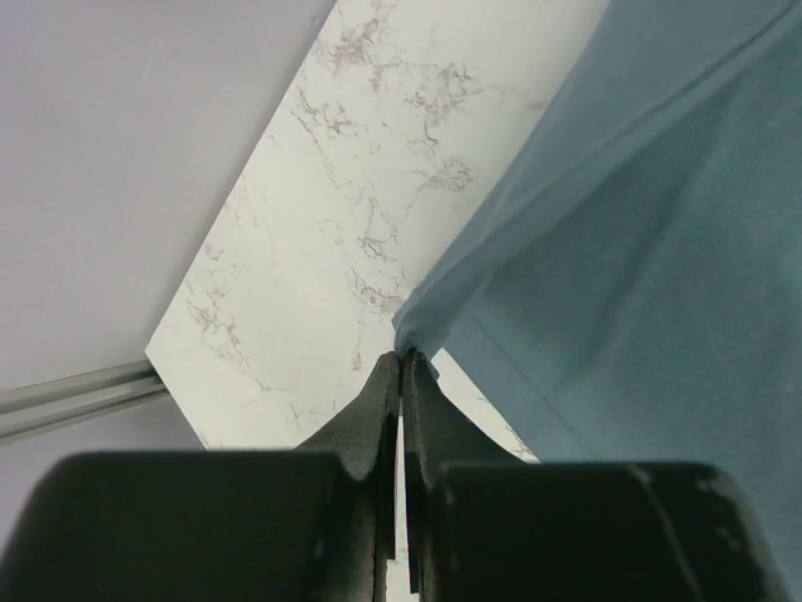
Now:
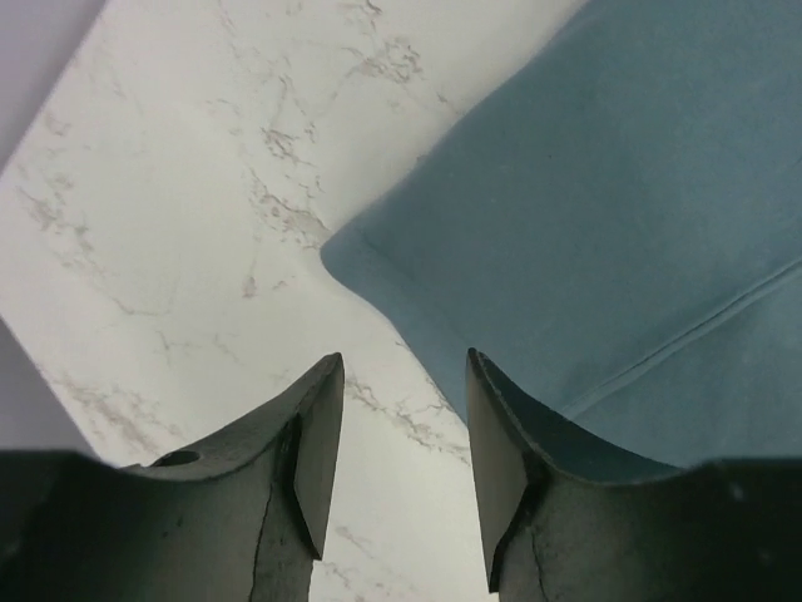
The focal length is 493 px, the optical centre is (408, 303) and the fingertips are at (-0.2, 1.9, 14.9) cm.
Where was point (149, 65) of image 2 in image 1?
[276, 202]
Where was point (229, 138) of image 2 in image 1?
[335, 247]
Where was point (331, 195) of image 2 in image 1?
[413, 280]
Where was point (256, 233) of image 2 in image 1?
[359, 318]
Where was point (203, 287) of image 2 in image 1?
[321, 365]
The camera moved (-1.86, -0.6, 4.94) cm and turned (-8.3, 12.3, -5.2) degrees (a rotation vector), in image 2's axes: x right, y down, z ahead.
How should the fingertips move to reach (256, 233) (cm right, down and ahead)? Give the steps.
Same point in image 1: (359, 318)
Lens distortion: small
With the camera's turn undone = (359, 318) rotated by (8.3, -12.3, 5.2) degrees = (249, 235)
Shift in x = 249 - 256 = -7 px, too small to triangulate
Depth by eye: about 24.6 cm
Right of the camera = (x - centre x) * depth / focal length = (256 - 408) * 24.6 / 493 = -7.6 cm
Down from the camera = (y - centre y) * depth / focal length = (233 - 303) * 24.6 / 493 = -3.5 cm
Offset = (right, down, depth) - fingertips = (-7.6, -3.5, 24.6) - (-0.2, 1.9, 14.9) = (-7.4, -5.4, 9.7) cm
Would the fingertips close on that exact spot? no
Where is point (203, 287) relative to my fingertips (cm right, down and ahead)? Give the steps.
Same point in image 1: (321, 365)
Lens distortion: small
With the camera's turn undone = (321, 365) rotated by (8.3, -12.3, 5.2) degrees = (204, 281)
Shift in y = 281 - 287 = -6 px, too small to triangulate
Depth by eye: about 26.4 cm
Right of the camera = (x - centre x) * depth / focal length = (203 - 408) * 26.4 / 493 = -11.0 cm
Down from the camera = (y - centre y) * depth / focal length = (287 - 303) * 26.4 / 493 = -0.9 cm
Offset = (right, down, depth) - fingertips = (-11.0, -0.9, 26.4) - (-0.2, 1.9, 14.9) = (-10.8, -2.8, 11.5) cm
Would the fingertips close on that exact spot? no
